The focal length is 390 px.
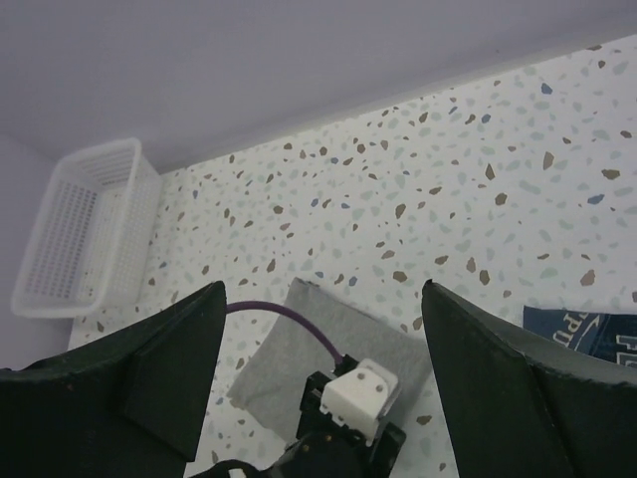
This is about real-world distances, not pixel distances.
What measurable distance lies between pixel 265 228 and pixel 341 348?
0.262 metres

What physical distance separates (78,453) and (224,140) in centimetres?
77.8

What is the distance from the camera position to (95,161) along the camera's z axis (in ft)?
2.700

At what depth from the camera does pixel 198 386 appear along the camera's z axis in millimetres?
117

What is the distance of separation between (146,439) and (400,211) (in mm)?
537

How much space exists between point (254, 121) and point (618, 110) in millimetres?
571

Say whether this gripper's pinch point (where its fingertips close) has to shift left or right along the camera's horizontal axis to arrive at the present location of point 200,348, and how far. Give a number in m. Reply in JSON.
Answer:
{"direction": "left", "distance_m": 0.037}

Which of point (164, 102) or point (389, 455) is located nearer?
point (389, 455)

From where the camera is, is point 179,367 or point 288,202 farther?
point 288,202

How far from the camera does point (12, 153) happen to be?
2.609ft

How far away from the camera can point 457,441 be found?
0.110 meters

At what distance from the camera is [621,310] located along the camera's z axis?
438 millimetres

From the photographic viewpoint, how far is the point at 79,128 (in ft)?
2.493

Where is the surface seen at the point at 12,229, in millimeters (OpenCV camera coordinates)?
(-631, -31, 778)

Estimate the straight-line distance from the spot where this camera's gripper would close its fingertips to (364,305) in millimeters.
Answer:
426

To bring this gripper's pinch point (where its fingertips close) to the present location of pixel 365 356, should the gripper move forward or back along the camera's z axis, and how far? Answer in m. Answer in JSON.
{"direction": "forward", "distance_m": 0.367}

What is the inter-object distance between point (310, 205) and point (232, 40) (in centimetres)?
27.4

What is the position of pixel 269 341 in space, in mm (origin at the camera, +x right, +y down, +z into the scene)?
(-89, 149, 609)

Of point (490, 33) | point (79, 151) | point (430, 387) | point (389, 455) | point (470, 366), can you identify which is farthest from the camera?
point (79, 151)

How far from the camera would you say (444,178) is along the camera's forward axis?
1.898 ft

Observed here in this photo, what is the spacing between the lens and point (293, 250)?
2.122ft

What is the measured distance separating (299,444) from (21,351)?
750 millimetres

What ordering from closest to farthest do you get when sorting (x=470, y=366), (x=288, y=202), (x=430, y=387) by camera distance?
(x=470, y=366), (x=430, y=387), (x=288, y=202)

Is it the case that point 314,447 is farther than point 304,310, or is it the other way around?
point 304,310

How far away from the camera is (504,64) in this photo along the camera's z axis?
1.963ft

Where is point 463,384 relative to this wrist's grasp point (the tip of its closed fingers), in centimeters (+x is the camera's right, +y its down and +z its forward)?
(3.8, 2.0, -4.5)

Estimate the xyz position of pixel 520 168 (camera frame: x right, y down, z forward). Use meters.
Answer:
(0.268, -0.105, 0.538)
